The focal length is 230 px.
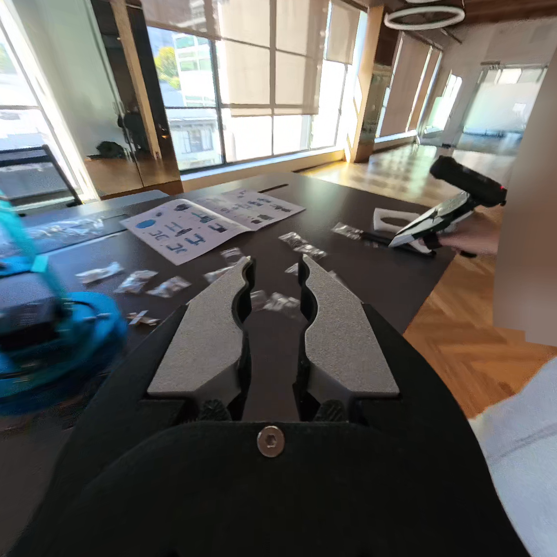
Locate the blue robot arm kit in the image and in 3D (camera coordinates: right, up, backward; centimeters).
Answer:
(45, 340), at (-20.5, -5.5, -20.6)

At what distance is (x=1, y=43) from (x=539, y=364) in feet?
16.143

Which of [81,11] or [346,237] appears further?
[81,11]

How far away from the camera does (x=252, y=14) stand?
3393mm

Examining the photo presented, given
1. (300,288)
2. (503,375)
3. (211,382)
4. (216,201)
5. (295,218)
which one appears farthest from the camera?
(503,375)

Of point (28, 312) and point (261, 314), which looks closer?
point (28, 312)

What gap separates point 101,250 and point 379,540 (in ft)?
1.934

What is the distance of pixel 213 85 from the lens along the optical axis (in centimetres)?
346.5

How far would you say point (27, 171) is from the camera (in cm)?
174.8

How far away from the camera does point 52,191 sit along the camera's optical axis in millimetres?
1853

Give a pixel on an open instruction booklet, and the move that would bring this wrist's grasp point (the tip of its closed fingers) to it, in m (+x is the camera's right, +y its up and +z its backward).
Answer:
[208, 224], offset (-0.170, 0.116, -0.415)

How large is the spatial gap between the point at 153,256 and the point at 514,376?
204.5cm

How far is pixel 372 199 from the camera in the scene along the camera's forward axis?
77.5cm

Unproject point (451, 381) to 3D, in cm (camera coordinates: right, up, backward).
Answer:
(102.9, -61.6, -139.2)

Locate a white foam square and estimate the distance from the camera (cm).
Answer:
[392,217], 65.3 cm

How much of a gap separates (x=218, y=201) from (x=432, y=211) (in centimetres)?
56.1

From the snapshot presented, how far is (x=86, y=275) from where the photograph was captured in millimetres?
410

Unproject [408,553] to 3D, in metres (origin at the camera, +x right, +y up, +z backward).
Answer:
(0.021, -0.044, -0.037)

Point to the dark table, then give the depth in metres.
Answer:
[376, 277], 0.432 metres

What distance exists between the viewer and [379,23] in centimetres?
464.4

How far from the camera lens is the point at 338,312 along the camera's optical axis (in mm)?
90
